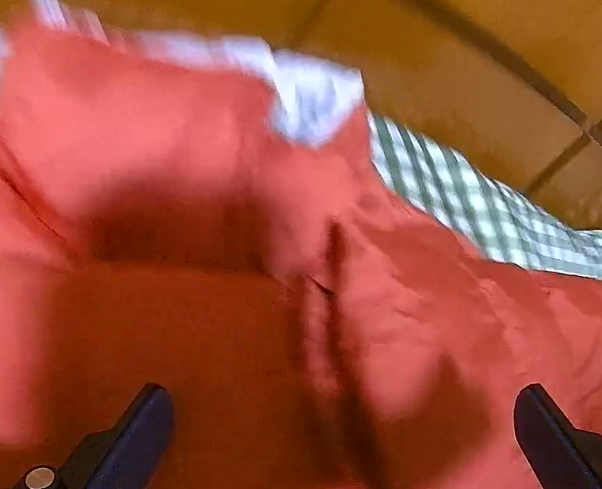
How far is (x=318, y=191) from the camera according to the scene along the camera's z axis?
186 millimetres

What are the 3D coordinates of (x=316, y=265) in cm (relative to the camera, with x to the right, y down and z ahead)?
(0.6, 0.8, 17.6)

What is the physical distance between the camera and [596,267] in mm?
471

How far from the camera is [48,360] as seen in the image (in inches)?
4.89

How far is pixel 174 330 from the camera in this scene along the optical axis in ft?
0.472

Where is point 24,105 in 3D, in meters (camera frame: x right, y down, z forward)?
(-0.122, -0.061, 0.150)

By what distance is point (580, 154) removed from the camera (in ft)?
1.451

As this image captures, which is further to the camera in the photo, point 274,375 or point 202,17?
point 202,17

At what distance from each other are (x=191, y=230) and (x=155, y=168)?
3.0cm

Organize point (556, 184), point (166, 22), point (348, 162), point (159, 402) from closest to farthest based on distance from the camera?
1. point (159, 402)
2. point (348, 162)
3. point (166, 22)
4. point (556, 184)

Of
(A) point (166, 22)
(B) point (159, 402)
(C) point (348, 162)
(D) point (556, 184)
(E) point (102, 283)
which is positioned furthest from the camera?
(D) point (556, 184)

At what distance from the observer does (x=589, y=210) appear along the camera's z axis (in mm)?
547

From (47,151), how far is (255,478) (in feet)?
0.492

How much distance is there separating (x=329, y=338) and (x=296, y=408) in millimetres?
30

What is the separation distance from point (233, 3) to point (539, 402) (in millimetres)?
316

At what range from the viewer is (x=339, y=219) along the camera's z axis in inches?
7.25

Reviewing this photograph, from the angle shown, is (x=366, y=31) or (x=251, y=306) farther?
(x=366, y=31)

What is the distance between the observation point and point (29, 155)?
6.05 inches

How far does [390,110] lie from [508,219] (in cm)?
15.4

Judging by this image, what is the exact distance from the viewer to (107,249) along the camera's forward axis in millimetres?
167

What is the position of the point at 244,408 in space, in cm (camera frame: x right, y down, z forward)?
(-2.0, 5.5, 13.7)

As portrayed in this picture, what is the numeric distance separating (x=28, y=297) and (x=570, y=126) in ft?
1.661
